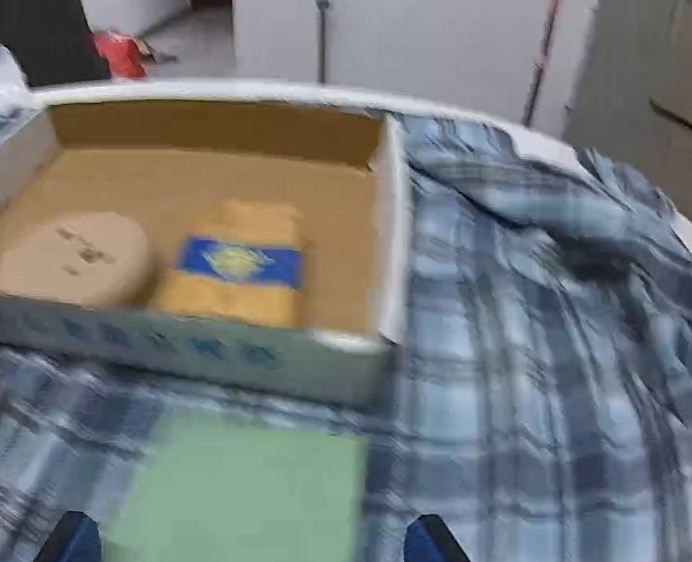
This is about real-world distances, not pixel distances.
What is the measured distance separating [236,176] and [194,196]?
0.031 metres

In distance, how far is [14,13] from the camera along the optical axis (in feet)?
2.484

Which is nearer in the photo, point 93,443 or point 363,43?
point 93,443

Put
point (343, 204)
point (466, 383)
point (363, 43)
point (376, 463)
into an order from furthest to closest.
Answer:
1. point (363, 43)
2. point (343, 204)
3. point (466, 383)
4. point (376, 463)

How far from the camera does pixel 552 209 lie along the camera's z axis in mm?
277

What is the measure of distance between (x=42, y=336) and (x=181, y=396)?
0.213ft

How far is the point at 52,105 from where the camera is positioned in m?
0.289

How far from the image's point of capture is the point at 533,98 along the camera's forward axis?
97.9 centimetres

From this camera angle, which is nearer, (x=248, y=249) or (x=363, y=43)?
(x=248, y=249)

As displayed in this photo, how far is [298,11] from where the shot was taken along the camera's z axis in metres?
1.209

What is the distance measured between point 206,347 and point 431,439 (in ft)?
0.303

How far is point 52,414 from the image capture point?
0.163m

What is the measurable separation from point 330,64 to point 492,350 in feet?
4.156

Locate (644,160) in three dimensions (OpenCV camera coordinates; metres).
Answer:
(0.600, -0.270, 0.844)

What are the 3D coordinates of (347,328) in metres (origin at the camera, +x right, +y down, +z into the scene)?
(0.001, 0.021, 0.216)

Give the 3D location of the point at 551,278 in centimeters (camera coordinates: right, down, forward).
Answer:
(11.8, -0.6, 26.9)

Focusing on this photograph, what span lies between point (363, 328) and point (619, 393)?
13.0 centimetres

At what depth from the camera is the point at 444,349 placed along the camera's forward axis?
219 mm

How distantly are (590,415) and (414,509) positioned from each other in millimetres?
96

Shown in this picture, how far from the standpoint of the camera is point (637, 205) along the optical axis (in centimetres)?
27.9

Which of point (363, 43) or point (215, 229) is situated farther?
point (363, 43)

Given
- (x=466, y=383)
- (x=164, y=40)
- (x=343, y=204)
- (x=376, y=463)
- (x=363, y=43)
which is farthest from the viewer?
(x=164, y=40)

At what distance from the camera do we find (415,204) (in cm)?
30.1
